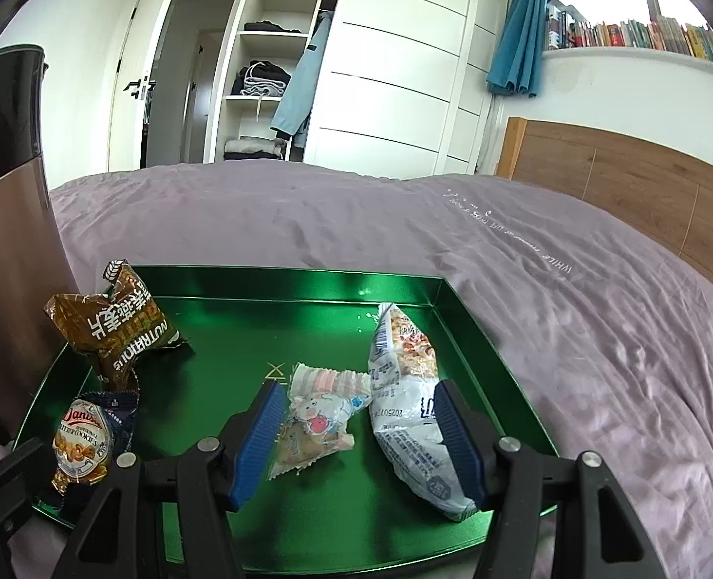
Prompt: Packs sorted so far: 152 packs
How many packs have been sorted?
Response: So far, 152 packs have been sorted.

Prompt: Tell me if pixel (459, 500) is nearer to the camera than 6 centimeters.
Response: no

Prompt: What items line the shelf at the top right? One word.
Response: Books

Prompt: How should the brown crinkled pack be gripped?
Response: Gently, without crushing it.

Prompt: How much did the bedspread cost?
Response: Can't tell from the photo.

